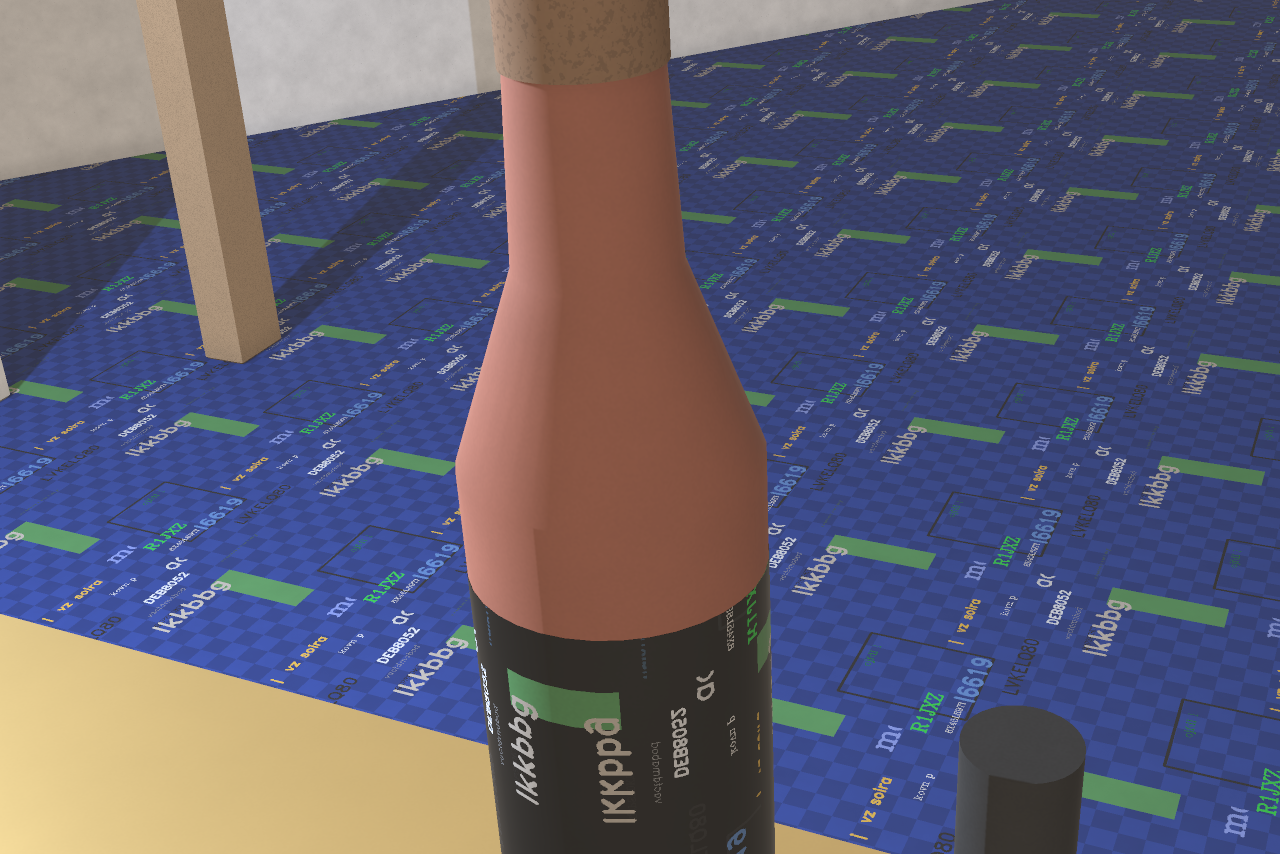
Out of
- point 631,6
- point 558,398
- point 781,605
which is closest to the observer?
point 631,6

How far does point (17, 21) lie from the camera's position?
312.5 centimetres

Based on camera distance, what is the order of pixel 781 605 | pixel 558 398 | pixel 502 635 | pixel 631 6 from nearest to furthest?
pixel 631 6 < pixel 558 398 < pixel 502 635 < pixel 781 605

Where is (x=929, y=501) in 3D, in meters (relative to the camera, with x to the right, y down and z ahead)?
(0.344, 0.089, 1.919)

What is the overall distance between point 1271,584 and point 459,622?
2.862 ft

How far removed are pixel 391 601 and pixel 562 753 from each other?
1509 millimetres

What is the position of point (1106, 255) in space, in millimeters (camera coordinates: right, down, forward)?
(742, -273, 2568)

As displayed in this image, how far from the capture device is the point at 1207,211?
2.72 metres

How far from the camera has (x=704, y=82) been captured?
3.58m

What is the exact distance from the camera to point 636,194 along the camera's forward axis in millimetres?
273

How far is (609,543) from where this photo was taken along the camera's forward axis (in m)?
0.28

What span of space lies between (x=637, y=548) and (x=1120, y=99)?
10.663ft

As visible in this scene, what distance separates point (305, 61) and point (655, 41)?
3293 mm

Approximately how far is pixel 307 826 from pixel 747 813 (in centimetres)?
15.0

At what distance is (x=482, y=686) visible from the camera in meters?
0.33

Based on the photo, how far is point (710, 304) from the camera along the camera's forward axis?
247.9 cm

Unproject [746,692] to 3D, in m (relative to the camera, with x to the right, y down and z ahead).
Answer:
(0.021, 0.052, 0.314)

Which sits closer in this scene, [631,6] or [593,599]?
[631,6]

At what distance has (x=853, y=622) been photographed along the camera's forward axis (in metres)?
1.71

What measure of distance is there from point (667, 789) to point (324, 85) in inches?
129.93

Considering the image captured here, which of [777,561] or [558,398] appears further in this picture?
[777,561]

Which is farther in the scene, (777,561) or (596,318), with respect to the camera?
(777,561)

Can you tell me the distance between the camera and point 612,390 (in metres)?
0.28
